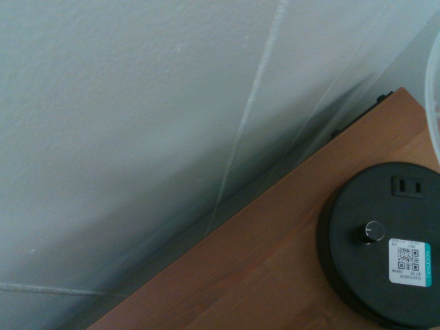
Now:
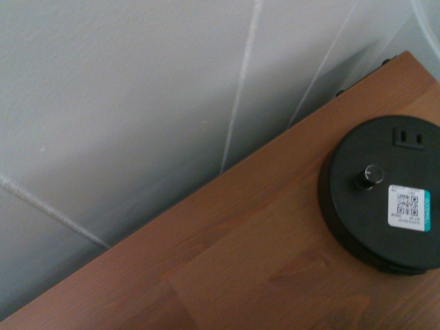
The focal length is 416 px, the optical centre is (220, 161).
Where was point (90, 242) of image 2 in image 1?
[83, 296]
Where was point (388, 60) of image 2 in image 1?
[383, 97]
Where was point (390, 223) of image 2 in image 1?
[391, 280]
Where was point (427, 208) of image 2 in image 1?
[428, 262]
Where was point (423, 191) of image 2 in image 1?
[423, 244]
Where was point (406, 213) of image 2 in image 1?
[407, 268]
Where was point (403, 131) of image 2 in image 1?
[401, 180]
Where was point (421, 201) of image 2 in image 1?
[421, 254]
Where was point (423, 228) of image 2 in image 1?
[424, 284]
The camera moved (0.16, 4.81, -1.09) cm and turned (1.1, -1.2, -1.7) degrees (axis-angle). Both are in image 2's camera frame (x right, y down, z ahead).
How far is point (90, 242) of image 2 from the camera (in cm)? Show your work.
In image 1: (83, 296)
Lens distortion: small
With the camera's turn undone = (83, 296) rotated by (-1.1, 1.2, 1.7) degrees = (88, 300)
Disparity in y = 300 - 242 = 58 px
Pixels from centre = 300 - 161 = 139 px
Depth = (focal length · move down - pixels from centre · move ahead) / disparity = (416 · 4.81 - 139 · (-1.09)) / 58 = (2000.96 - (-151.51)) / 58 = 2152.47 / 58 = 37.1 cm
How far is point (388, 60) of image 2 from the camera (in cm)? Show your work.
In image 1: (383, 97)
Lens distortion: small
With the camera's turn undone = (383, 97) rotated by (-1.1, 1.2, 1.7) degrees = (394, 110)
Disparity in y = 110 - 60 = 50 px
Pixels from centre = 110 - 161 = -51 px
Depth = (focal length · move down - pixels from centre · move ahead) / disparity = (416 · 4.81 - (-51) · (-1.09)) / 50 = (2000.96 - 55.59) / 50 = 1945.37 / 50 = 38.9 cm
